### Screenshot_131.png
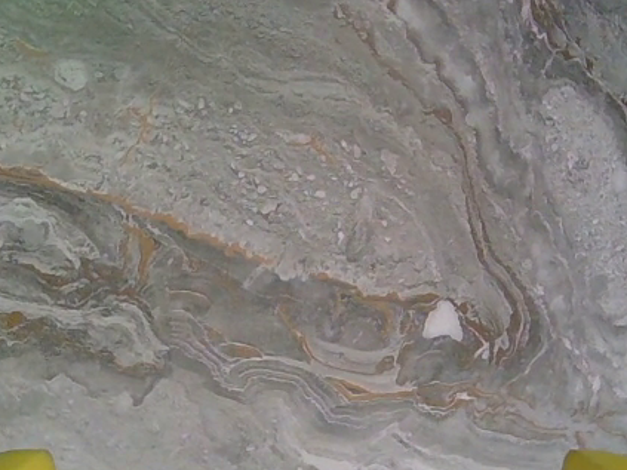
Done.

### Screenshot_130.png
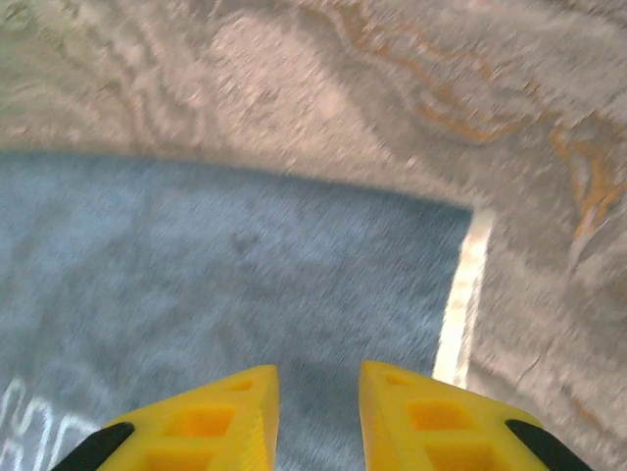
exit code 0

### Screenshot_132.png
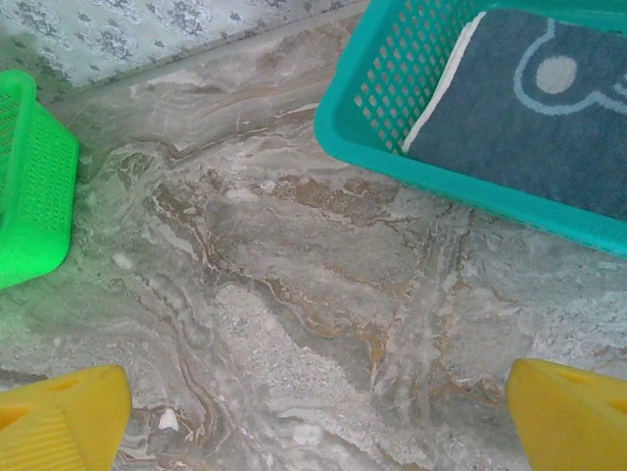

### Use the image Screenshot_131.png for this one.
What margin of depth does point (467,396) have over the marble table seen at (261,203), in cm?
4.3

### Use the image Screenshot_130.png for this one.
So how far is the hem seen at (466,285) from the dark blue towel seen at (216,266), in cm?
10.0

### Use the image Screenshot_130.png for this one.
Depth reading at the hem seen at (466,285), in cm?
13.1

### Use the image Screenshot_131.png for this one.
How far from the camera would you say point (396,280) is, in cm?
24.9

